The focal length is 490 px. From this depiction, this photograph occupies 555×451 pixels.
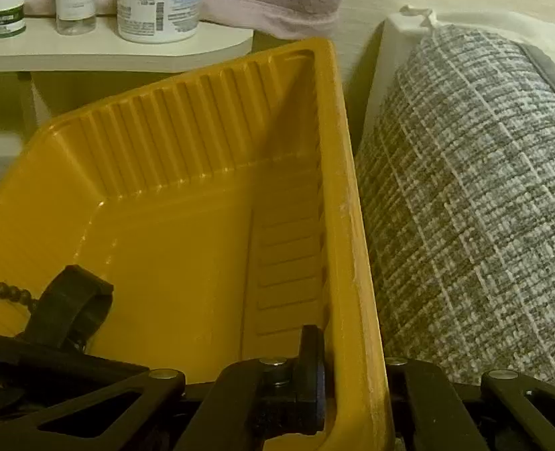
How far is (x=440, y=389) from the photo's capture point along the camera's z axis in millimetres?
83

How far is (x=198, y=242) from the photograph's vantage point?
27.8cm

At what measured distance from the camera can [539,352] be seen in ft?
0.573

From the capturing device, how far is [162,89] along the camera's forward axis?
0.988 feet

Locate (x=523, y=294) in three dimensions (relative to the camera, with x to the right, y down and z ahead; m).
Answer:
(0.102, 0.029, 0.189)

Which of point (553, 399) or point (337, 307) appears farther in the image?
point (337, 307)

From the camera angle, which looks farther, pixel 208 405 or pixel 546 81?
pixel 546 81

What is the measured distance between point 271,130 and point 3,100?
0.953 feet

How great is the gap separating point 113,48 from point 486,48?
248 mm

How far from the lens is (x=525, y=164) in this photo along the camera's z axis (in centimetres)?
21.2

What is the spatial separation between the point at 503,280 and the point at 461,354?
0.121 ft

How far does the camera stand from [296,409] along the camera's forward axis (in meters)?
0.090

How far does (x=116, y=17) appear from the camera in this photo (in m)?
0.336

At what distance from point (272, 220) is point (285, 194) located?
0.087 ft

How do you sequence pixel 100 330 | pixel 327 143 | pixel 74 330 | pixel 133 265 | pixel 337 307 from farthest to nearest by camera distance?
1. pixel 133 265
2. pixel 100 330
3. pixel 74 330
4. pixel 327 143
5. pixel 337 307

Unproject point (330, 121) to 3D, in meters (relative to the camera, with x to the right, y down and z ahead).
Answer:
(0.021, -0.042, 0.198)

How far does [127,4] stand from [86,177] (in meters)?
0.124

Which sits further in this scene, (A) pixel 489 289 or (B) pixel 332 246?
(A) pixel 489 289

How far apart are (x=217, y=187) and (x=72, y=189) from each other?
10.1cm

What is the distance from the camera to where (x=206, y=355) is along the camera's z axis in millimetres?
200

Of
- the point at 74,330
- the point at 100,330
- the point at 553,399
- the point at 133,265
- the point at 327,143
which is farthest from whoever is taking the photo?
the point at 133,265

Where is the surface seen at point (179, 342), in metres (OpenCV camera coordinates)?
(-0.043, 0.050, 0.209)

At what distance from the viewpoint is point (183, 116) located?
308 millimetres
